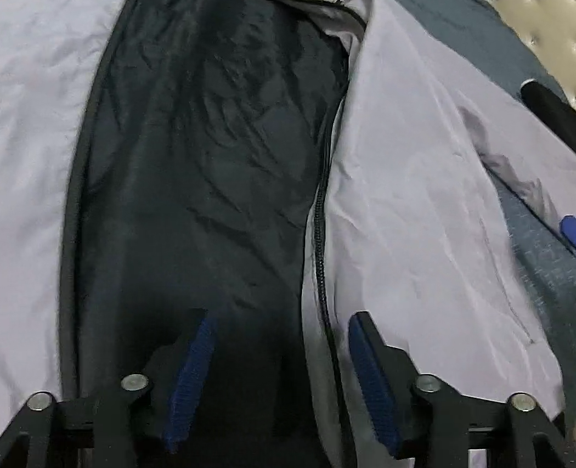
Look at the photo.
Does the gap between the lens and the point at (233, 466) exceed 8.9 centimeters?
Yes
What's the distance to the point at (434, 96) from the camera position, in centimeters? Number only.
22.0
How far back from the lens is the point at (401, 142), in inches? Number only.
7.6
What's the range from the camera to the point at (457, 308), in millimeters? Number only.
155
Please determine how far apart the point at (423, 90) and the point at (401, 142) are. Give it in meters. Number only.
0.061
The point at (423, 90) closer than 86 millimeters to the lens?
No
